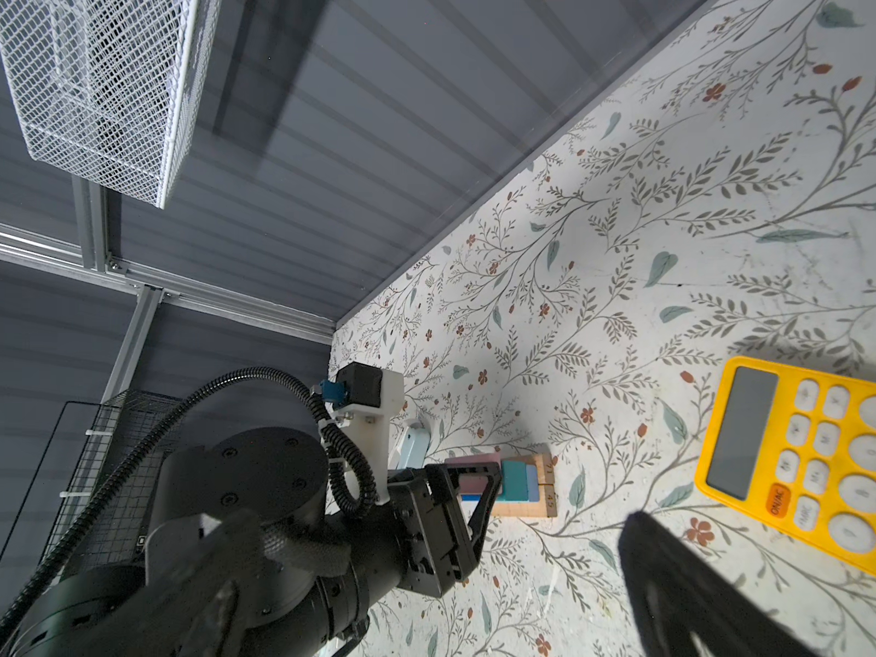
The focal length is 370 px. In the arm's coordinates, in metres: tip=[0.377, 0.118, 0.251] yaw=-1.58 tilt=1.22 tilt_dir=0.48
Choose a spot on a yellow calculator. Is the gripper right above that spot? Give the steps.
Yellow calculator: pixel (852, 461)
Where the gripper would land: (745, 534)
Gap right in the picture ≈ 0.061 m
Gap up in the picture ≈ 0.030 m
Picture right, in the arm's axes = (cos(yaw), sin(yaw)) = (cos(-1.58), sin(-1.58)) = (-0.009, -1.000)
Picture up, in the arm's axes = (-sin(yaw), cos(yaw)) = (1.000, -0.009)
Move = gap right × picture right + gap up × picture up = 0.061 × (-0.009, -1.000) + 0.030 × (1.000, -0.009) = (0.029, -0.061) m
Goal = tip + move = (0.377, 0.118) + (0.029, -0.061) = (0.406, 0.057) m
Distance to move = √(0.029² + (-0.061)²) = 0.068 m
Lined up (within 0.02 m)? 0.068 ≥ 0.02, so no
